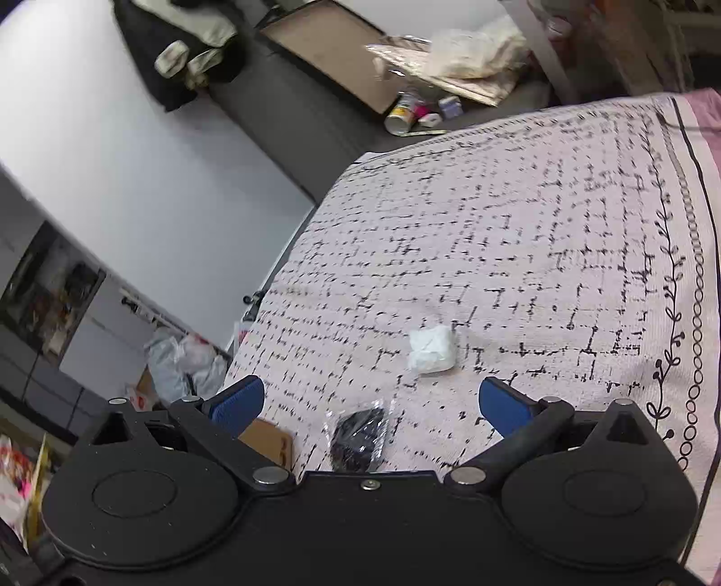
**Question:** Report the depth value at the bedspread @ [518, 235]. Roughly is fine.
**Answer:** Approx. 33 cm.

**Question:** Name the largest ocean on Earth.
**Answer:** The Pacific Ocean

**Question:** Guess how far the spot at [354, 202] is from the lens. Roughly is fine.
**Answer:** Approx. 60 cm.

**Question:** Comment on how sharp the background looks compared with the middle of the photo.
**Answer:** The background looks a little softer and blurrier than the middle of the photo.

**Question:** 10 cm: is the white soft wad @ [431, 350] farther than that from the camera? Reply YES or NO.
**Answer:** YES.

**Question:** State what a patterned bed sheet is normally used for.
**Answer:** It is normally used to cover a mattress and give a clean, comfortable surface to lie on.

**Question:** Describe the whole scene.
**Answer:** A dark gripper with blue pads reaches over a pale cloth printed with dark dashed lines and a leafy border. A small white item and a dark item in clear wrapping lie on the cloth. Plastic bags, boxes and other household clutter sit around the edges of the room.

